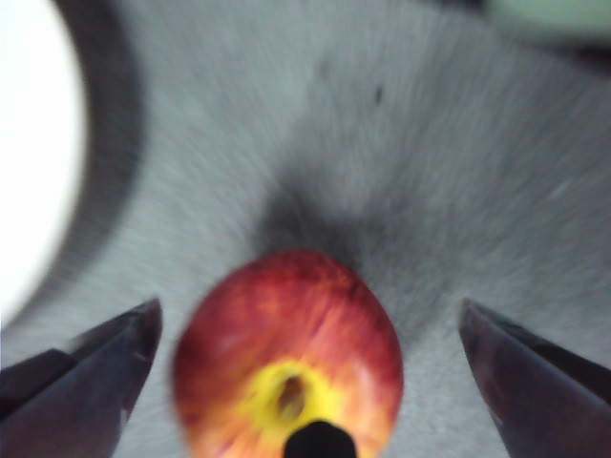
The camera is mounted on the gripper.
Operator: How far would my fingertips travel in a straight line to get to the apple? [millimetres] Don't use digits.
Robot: Twenty-seven millimetres
